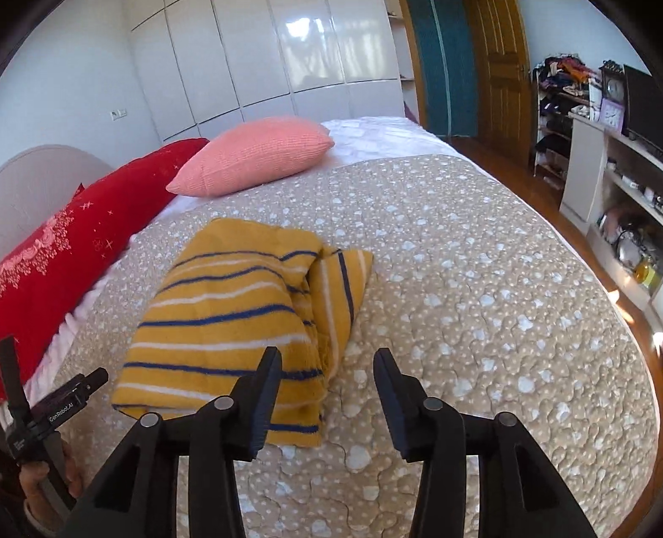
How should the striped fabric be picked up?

Pinch a raised fold gently and lift slowly, so it doesn't drag the bedspread along.

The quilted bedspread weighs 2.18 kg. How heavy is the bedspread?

2.18 kg

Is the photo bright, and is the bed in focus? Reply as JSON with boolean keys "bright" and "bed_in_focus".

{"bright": true, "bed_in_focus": true}

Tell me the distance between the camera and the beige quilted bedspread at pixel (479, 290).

23.4 cm

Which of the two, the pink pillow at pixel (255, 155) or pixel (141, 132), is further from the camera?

pixel (141, 132)

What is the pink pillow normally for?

It supports the head or body when someone rests.

